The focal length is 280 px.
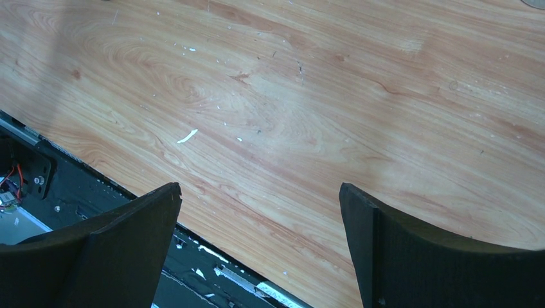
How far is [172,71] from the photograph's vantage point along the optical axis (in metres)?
0.347

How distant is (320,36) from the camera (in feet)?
0.943

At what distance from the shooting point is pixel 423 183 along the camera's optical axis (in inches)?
10.51

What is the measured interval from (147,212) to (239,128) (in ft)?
0.724

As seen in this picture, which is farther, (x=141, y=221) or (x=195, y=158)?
(x=195, y=158)

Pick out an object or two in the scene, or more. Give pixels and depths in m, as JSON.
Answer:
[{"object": "black base rail", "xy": [38, 186], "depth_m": 0.431}]

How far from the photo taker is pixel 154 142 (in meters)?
0.364

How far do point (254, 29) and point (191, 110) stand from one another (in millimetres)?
122

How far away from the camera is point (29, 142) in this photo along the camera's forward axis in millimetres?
440

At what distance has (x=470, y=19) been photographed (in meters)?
0.245

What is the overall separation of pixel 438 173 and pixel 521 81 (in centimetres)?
10.3

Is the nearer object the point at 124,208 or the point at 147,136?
the point at 124,208

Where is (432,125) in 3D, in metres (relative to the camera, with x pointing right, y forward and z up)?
(0.155, 0.261, 0.026)

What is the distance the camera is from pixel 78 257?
71 mm

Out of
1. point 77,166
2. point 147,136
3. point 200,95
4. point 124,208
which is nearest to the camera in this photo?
point 124,208

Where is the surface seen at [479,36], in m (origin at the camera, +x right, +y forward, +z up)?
(0.187, 0.244, 0.104)

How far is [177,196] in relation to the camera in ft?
0.473

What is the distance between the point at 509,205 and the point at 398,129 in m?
0.117
